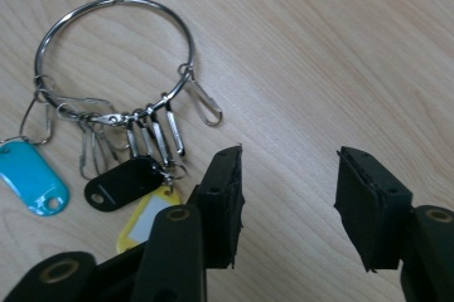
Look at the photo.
Which side of the black tag seen at column 122, row 183, left or right, should a spoon go if it must sit between the black tag seen at column 122, row 183 and the blue tag seen at column 32, row 175 in the picture? Answer: Left
Would it be a mistake to describe the blue tag seen at column 32, row 175 as being to the left of the black tag seen at column 122, row 183 in this photo? Answer: No
